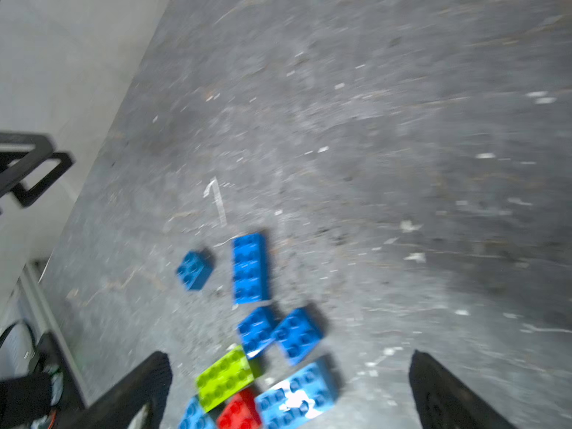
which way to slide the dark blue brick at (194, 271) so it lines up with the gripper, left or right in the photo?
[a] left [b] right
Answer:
b
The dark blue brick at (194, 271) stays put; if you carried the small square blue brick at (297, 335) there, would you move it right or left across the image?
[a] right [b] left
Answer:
b
